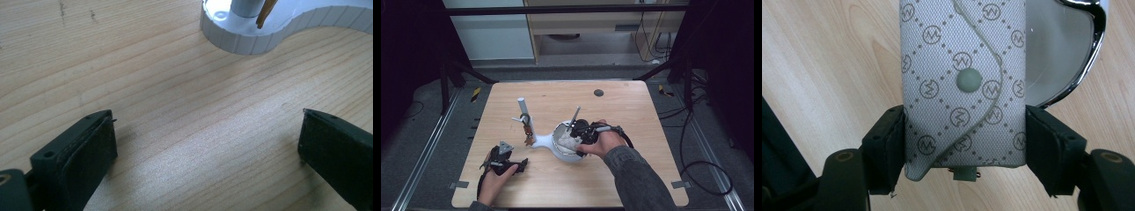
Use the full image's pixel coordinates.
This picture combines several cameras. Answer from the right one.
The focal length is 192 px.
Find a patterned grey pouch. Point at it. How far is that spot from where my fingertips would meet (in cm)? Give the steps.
Where the fingertips would meet: pixel (963, 116), depth ≈ 11.2 cm
Patterned grey pouch: pixel (962, 88), depth ≈ 7.5 cm
Forward = object depth - fingertip depth = 7.5 - 11.2 = -3.7 cm
Right of the fingertips ≈ -0.3 cm
Down from the fingertips ≈ -1.3 cm
Straight-line distance = sqrt(forward^2 + right^2 + down^2) = sqrt((-3.7)^2 + (-0.3)^2 + (-1.3)^2) = 3.9 cm
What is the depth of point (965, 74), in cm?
7.4
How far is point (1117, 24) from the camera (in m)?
0.220
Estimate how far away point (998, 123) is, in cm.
7.7
